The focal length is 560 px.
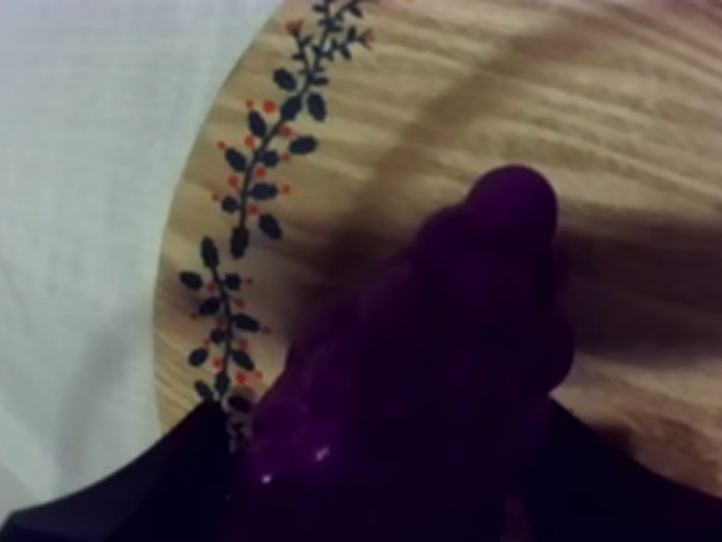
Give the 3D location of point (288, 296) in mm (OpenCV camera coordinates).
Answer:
(-22, 8, 167)

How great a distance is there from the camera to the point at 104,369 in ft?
0.658

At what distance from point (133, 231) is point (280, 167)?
65 millimetres

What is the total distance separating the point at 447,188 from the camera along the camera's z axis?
0.148 meters

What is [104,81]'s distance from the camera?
0.597 ft

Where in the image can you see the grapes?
(453,361)

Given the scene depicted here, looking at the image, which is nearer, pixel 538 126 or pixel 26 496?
pixel 538 126

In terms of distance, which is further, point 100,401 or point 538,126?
point 100,401

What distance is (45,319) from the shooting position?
0.683ft

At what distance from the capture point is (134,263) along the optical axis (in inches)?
7.40

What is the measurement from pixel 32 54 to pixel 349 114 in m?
0.150

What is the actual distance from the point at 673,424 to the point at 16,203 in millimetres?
258

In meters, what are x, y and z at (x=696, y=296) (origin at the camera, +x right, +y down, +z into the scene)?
(0.091, 0.007, 0.131)

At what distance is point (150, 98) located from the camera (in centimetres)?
17.7

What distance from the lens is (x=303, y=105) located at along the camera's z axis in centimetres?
15.6

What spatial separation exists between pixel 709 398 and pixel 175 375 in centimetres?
17.0

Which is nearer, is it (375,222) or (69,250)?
(375,222)

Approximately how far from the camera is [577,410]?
145mm
